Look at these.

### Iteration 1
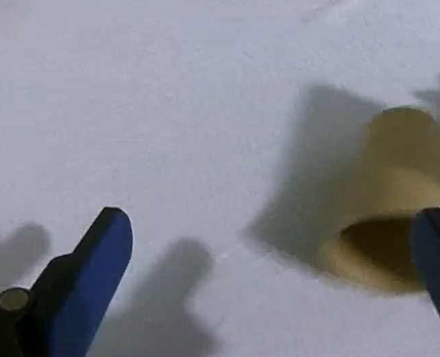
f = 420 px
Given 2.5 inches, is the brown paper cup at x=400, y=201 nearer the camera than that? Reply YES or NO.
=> NO
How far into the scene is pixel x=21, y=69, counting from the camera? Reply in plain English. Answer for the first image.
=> Pixel x=21, y=69 sits about 11.4 inches away.

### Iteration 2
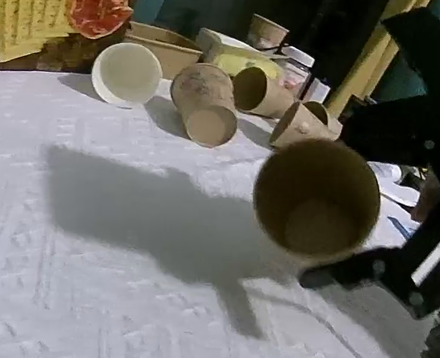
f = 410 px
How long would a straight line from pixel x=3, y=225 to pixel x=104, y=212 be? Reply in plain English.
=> About 2.8 inches, straight-line.
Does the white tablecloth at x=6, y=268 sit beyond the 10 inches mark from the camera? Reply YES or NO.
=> NO
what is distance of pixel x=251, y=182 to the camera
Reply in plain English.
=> I'd say 16.5 inches.
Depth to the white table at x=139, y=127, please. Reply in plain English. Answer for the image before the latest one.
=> Its depth is about 10.3 inches.
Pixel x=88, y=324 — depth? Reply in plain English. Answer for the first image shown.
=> About 3.5 inches from the camera.
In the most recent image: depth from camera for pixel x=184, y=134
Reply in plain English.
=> 17.5 inches from the camera.
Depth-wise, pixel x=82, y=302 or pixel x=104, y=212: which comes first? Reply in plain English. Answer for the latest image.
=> Pixel x=82, y=302.
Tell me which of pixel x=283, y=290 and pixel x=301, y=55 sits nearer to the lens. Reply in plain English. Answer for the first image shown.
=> Pixel x=283, y=290, it seems.
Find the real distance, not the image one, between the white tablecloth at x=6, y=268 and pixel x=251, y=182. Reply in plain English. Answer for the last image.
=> Somewhere around 11.0 inches.
